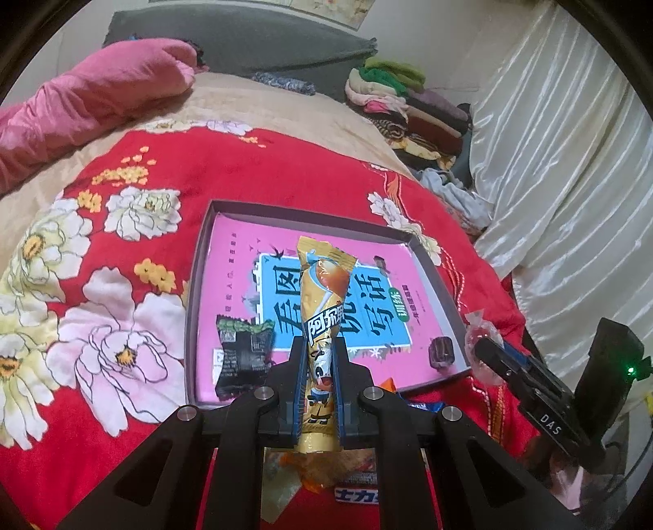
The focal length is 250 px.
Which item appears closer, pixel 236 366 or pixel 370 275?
pixel 236 366

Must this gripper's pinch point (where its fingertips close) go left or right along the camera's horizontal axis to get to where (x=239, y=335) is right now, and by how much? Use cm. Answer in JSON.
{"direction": "left", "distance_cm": 6.4}

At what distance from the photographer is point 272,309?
0.240 metres

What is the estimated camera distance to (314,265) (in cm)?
13.7

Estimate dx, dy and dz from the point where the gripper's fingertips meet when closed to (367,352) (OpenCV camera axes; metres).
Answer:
(0.047, 0.039, 0.114)

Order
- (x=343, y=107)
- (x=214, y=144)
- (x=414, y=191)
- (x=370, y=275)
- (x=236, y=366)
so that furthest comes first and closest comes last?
(x=343, y=107) → (x=414, y=191) → (x=214, y=144) → (x=370, y=275) → (x=236, y=366)

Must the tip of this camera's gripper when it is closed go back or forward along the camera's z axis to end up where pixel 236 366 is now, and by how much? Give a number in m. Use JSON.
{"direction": "forward", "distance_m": 0.035}

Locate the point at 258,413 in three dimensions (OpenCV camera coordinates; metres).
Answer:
(-0.020, 0.042, 0.069)

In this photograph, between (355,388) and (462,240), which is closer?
(355,388)

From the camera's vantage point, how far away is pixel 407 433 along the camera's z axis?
59mm

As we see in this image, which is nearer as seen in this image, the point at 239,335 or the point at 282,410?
the point at 282,410

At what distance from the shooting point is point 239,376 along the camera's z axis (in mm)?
165

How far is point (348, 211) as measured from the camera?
0.415 m

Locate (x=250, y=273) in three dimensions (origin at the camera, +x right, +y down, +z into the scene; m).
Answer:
(-0.074, -0.006, 0.256)

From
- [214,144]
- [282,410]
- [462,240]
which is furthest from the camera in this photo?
[462,240]

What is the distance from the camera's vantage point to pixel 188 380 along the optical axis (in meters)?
0.148

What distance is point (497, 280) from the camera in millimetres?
446

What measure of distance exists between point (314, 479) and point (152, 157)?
483mm

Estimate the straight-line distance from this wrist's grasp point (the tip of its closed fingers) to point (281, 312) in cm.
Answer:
11.7

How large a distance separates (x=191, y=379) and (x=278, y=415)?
12.2 cm

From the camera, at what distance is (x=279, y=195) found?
0.370m

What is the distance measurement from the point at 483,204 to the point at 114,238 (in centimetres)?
174.8

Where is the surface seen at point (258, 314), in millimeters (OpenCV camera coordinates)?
(-60, 33, 231)

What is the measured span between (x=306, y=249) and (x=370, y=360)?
14.9 cm

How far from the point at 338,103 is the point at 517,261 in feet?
4.989

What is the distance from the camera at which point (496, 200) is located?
134.1 centimetres

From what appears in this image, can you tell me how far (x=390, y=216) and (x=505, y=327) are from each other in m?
0.309
